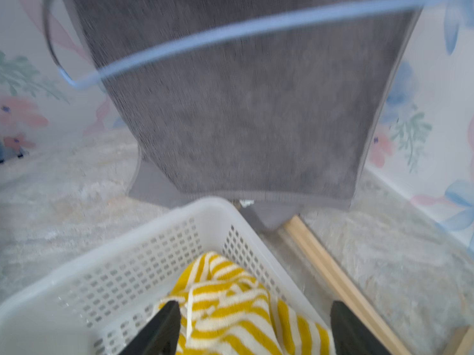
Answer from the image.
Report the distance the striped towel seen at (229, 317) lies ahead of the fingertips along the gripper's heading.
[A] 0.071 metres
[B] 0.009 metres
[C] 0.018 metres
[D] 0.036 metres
A
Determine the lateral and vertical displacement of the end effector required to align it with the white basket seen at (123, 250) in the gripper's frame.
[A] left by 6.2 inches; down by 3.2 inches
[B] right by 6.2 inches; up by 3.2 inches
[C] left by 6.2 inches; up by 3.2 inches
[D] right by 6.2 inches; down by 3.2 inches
A
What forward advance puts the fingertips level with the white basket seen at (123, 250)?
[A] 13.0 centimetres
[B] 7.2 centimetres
A
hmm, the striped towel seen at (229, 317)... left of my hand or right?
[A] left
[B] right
A
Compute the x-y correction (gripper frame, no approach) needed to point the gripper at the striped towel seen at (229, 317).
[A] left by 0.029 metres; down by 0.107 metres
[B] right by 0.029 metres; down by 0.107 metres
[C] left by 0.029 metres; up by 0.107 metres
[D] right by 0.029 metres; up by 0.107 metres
A
